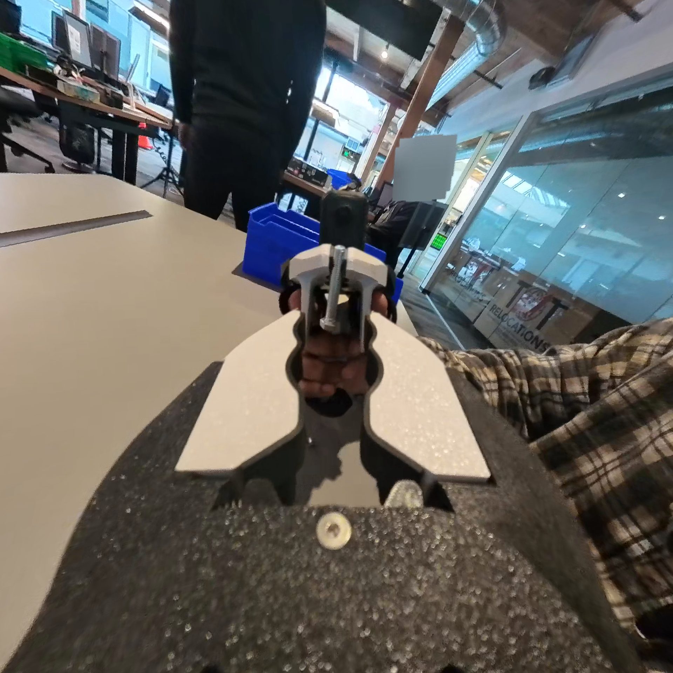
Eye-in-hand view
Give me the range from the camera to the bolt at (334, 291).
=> Close to 0.143 meters.
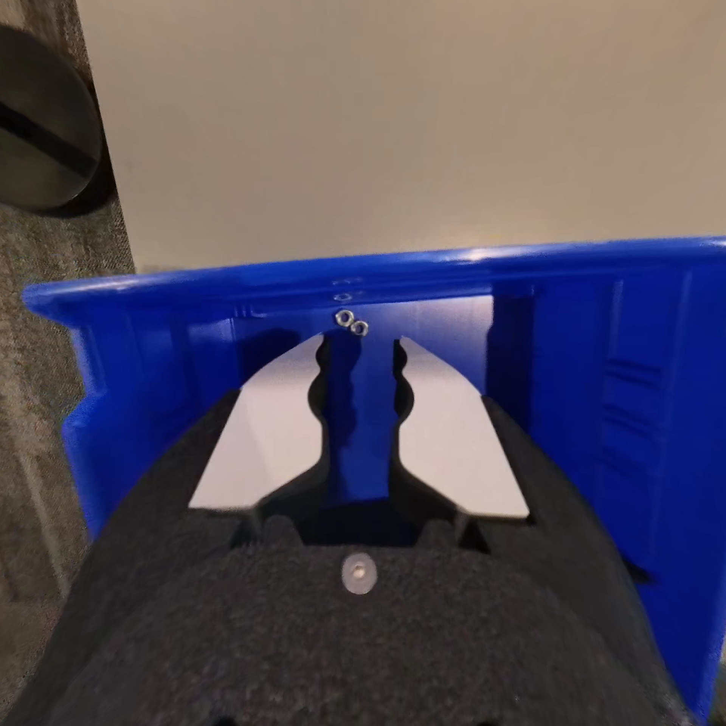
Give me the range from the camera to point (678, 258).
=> Close to 0.095 meters.
